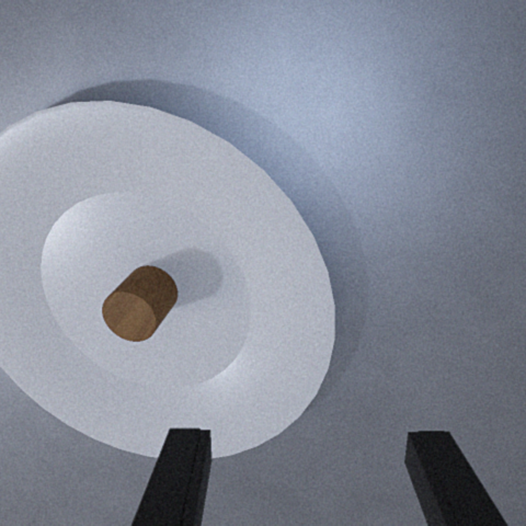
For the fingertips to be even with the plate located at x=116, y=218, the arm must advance 18.1 cm.
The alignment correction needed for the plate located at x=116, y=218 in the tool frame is 10.3 cm to the left and 1.8 cm up.
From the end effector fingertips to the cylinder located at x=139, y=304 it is 17.1 cm.
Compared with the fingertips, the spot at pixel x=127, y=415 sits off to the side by 11.3 cm to the left.
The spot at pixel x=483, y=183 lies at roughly 24.5 cm from the camera.
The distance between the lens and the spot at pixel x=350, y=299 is 28.9 cm.
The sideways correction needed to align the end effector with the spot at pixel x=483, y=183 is 9.7 cm to the right.
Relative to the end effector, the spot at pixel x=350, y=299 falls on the right.
